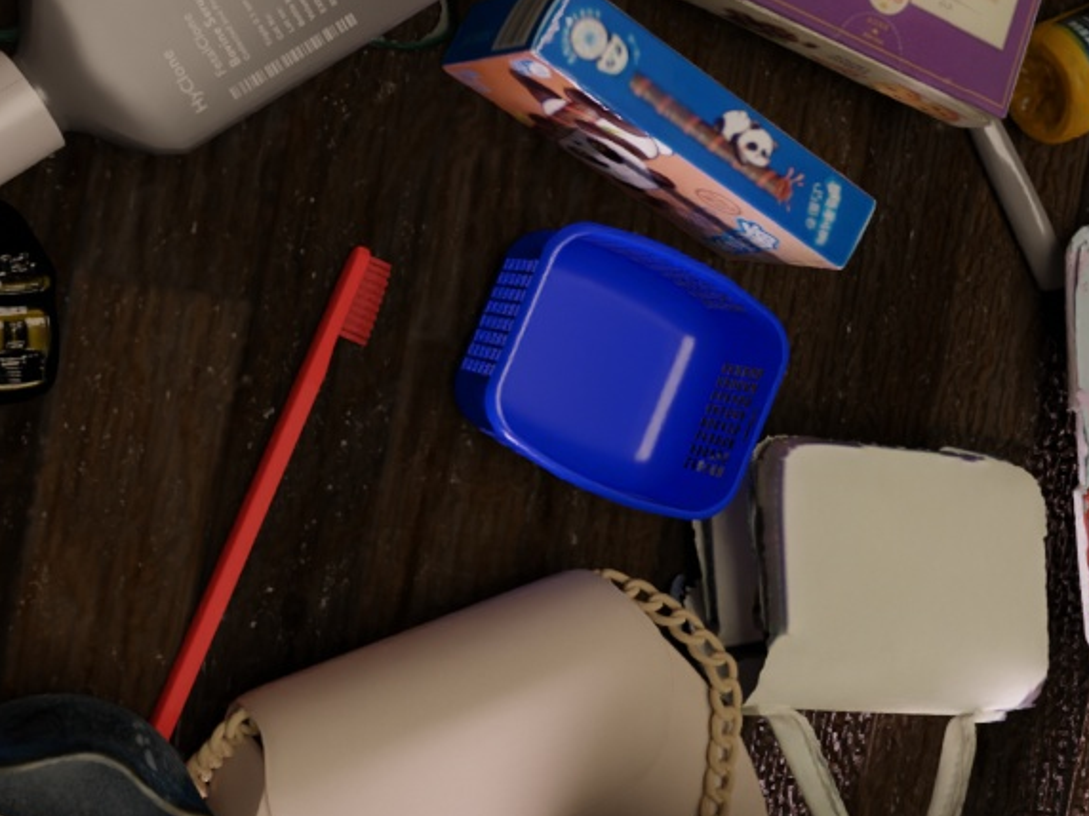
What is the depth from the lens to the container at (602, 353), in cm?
67.8
